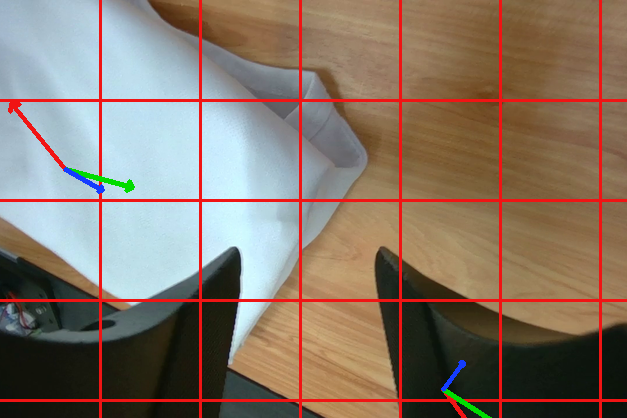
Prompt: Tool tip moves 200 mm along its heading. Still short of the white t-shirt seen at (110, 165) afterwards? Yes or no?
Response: no

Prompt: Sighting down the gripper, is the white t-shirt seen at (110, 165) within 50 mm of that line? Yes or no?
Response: no

